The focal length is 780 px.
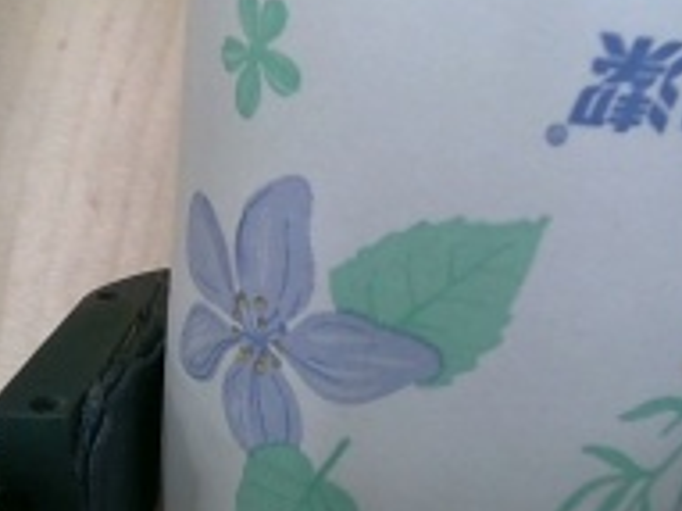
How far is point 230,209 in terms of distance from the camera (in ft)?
0.20

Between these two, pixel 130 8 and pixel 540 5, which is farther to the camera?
pixel 130 8

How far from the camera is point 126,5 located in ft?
0.61

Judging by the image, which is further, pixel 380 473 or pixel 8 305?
pixel 8 305

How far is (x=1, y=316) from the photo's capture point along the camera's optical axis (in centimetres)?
15.9

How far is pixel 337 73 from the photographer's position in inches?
2.12

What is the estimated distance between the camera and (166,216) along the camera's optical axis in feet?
0.56

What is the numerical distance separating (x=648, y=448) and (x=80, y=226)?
0.449 feet

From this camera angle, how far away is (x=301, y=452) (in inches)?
2.37

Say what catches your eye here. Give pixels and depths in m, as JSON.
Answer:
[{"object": "smooth matt paper cup", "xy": [476, 276], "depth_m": 0.053}]

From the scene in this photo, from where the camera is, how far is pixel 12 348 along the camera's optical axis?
158mm

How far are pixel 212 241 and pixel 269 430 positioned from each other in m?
0.02

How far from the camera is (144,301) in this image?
0.284 ft

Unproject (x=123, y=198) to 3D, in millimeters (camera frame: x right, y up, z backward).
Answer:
(-48, 12, -171)

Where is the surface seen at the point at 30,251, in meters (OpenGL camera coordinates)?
(-0.066, 0.001, -0.164)

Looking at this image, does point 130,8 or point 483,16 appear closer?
point 483,16

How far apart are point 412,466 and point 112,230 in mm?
126

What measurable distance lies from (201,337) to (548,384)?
0.097ft
